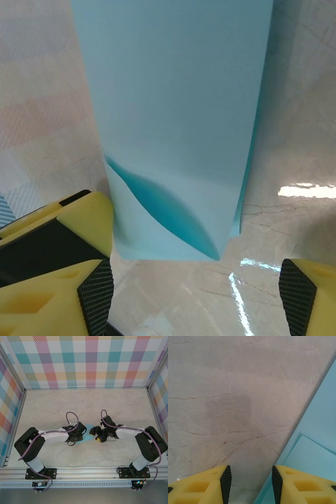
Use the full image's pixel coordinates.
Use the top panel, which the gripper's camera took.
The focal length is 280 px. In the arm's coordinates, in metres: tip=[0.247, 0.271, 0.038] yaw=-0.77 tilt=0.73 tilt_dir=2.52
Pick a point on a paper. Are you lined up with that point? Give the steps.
Paper: at (174, 105)
Spot straight below the gripper: (241, 228)
Error right in the image ~ -0.033 m
Error up in the image ~ 0.045 m
Image right, in the arm's axes = (cos(yaw), sin(yaw)) = (cos(-0.77), sin(-0.77)) = (0.718, -0.696)
Image up, in the arm's axes = (-sin(yaw), cos(yaw)) = (0.696, 0.718)
Move = error right * image right + error up * image up = -0.033 * (0.718, -0.696) + 0.045 * (0.696, 0.718) = (0.008, 0.055) m
Target = tip + move = (0.247, 0.271) + (0.008, 0.055) = (0.255, 0.326) m
Length of the move = sqrt(0.008**2 + 0.055**2) = 0.056 m
Lined up (within 0.02 m)? 0.056 >= 0.02, so no
